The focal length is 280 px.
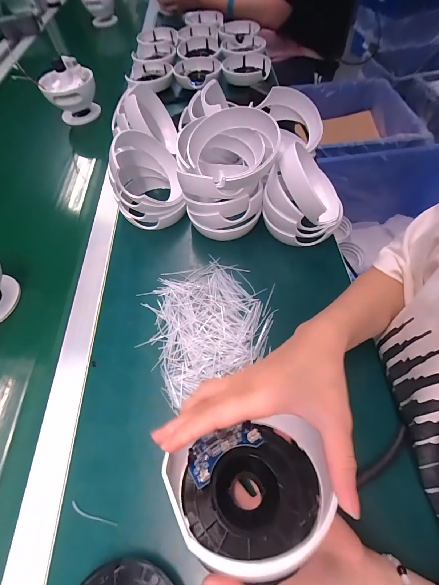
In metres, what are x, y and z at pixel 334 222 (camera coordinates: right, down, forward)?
(0.159, -0.097, 0.384)

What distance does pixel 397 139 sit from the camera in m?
0.790

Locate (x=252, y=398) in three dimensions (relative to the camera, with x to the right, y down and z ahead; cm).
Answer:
(2.2, 7.0, 18.2)

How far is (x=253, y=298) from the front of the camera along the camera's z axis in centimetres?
37.0

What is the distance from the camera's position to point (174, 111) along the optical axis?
693 millimetres

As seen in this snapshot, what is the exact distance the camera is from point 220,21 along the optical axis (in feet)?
2.803

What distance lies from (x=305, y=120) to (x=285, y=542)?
0.558 m

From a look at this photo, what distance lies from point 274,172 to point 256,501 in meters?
0.369

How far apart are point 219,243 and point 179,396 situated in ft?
0.772

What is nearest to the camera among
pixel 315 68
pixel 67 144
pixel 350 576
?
pixel 350 576

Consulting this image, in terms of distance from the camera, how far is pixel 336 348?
20.6cm

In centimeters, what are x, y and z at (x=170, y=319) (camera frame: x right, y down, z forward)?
(-6.3, 3.6, 35.9)

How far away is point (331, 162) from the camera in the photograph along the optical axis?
80.5 centimetres

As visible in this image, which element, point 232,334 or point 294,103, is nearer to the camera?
point 232,334

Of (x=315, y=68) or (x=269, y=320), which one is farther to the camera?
(x=315, y=68)

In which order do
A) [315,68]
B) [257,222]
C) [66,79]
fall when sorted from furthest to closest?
1. [315,68]
2. [66,79]
3. [257,222]

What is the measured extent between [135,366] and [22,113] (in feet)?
2.308

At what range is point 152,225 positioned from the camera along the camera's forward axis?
1.462ft

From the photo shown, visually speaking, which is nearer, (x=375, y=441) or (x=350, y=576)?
(x=350, y=576)

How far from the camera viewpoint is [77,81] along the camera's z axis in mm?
632

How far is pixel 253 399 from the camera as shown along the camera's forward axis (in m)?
0.182

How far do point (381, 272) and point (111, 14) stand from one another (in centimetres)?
138.1

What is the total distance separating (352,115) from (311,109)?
0.931 meters
